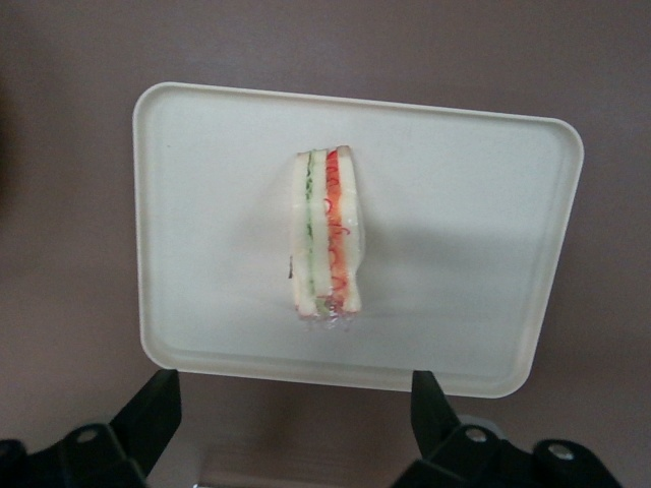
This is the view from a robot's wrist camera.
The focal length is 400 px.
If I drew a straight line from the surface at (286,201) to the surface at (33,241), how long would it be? The distance is about 24.2 centimeters.
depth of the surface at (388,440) About 41.3 centimeters from the camera.
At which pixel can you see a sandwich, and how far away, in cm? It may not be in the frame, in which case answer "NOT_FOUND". (328,234), 31.3 centimeters
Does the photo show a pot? no
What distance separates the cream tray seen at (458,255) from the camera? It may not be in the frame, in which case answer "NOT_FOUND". 35.8 centimeters from the camera.
